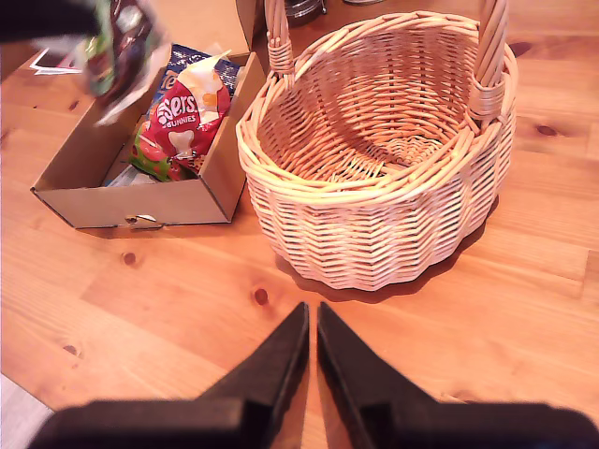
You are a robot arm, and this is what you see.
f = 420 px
- What's the camera depth reading for the spot at pixel 196,33? Use millimeters.
= 524
- Estimate depth: the spot at pixel 364,383. Use millimeters.
= 84
- Estimate how far from the lens the spot at pixel 389,141 is. Use millimeters.
= 416
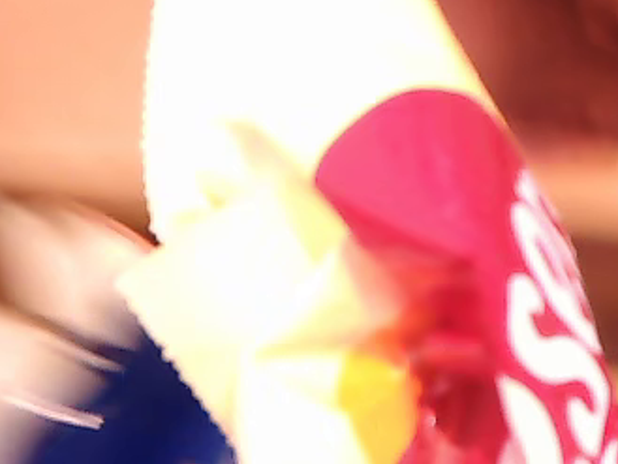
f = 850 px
- What's the camera depth reading for the spot at pixel 617,284? Use millimeters.
= 183
- Estimate depth: the spot at pixel 83,201. Use millimeters.
= 202
- Estimate how far from the lens the spot at pixel 331,299 is. Use millimeters.
= 76
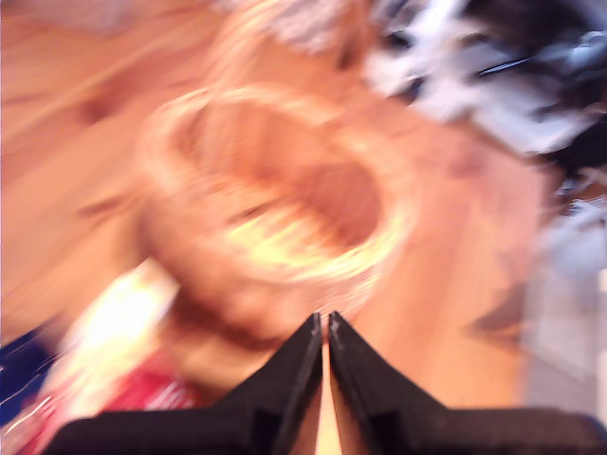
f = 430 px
- What's the camera depth reading for the spot at pixel 453,231? Use millimeters.
= 475
- Estimate depth: the spot at pixel 111,252. Use millimeters.
= 385
- Estimate how far from the lens the spot at pixel 360,191 is. Use millimeters.
= 411
